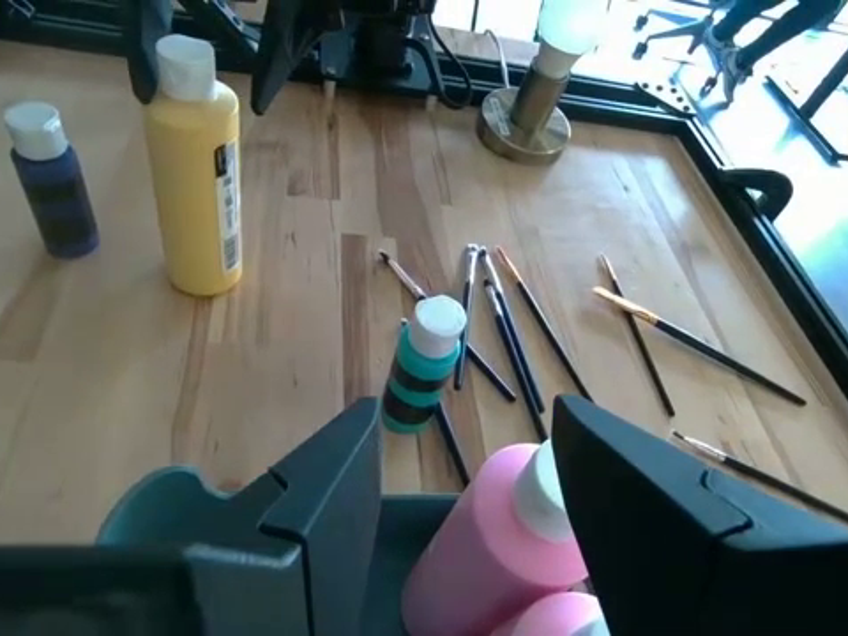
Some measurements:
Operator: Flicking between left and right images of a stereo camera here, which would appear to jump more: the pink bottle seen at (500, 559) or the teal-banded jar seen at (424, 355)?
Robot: the pink bottle
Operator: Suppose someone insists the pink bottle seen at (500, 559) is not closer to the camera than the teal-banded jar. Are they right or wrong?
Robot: wrong
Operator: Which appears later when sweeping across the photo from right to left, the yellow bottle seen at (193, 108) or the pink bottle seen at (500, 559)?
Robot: the yellow bottle
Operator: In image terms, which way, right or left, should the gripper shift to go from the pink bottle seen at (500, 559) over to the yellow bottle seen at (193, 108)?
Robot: left
